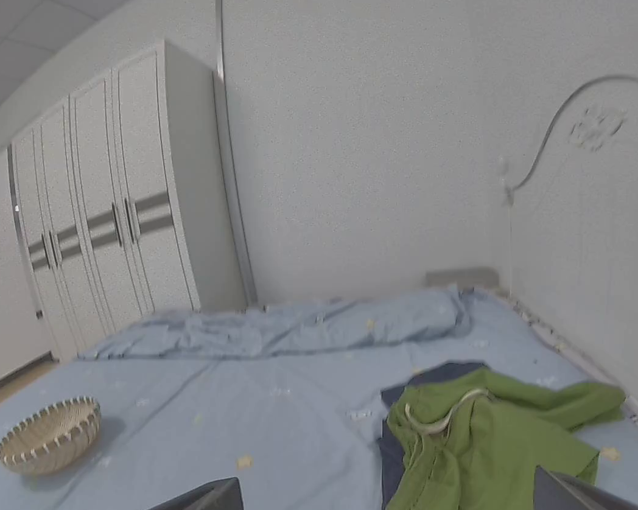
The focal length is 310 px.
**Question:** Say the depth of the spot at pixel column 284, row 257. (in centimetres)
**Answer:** Around 206.0 centimetres.

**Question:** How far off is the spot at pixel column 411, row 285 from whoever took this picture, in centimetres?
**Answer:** Around 186.1 centimetres.

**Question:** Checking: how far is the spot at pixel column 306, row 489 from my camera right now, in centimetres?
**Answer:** Around 38.6 centimetres.

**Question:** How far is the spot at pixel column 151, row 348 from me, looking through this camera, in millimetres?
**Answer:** Around 1126 millimetres.

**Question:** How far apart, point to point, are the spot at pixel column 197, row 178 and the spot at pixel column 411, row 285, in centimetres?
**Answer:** Around 139.6 centimetres.

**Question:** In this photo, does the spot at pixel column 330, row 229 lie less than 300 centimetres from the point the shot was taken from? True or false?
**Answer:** True.

